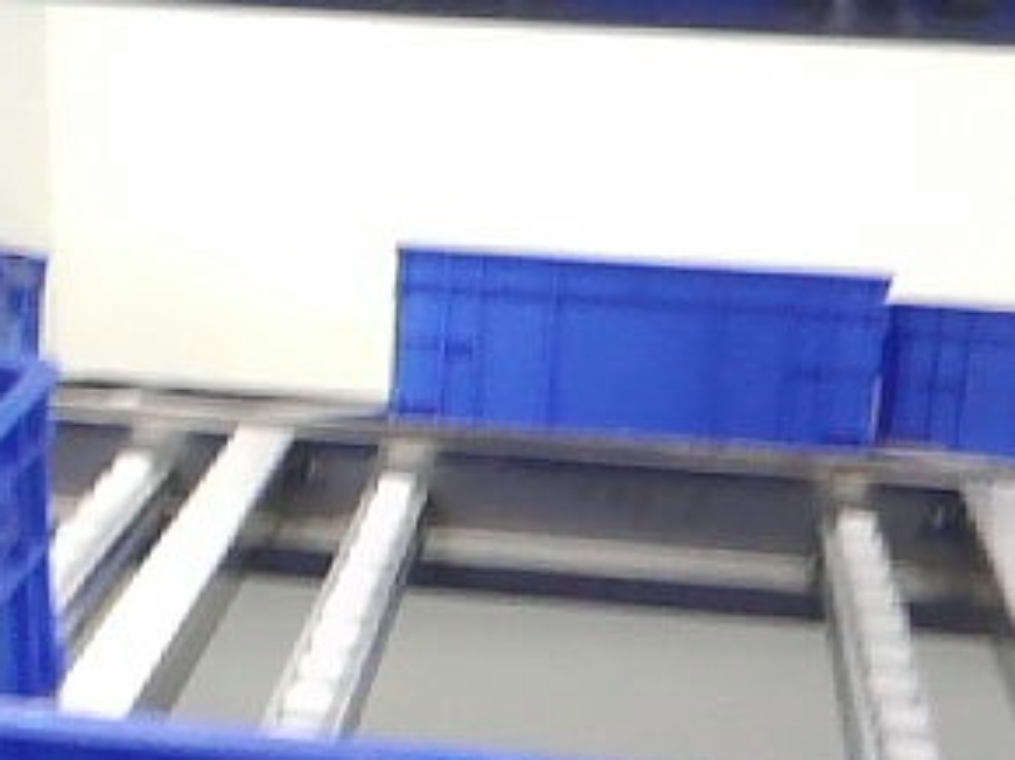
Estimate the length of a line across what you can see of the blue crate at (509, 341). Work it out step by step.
Actual size ≈ 41.9 cm
Edge pixels: (399, 333), (881, 364)
Size in pixels = √((881 - 399)² + (364 - 333)²) = 483 px
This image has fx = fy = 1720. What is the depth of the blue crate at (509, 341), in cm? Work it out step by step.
Depth = focal length × actual size / size in pixels = 1720 × 41.9 / 483 = 149.2 cm
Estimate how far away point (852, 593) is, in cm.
102.9
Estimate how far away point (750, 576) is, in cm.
114.1
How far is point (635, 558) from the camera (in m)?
1.157
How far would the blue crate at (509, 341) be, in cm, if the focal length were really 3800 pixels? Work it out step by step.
Depth = focal length × actual size / size in pixels = 3800 × 41.9 / 483 = 329.6 cm
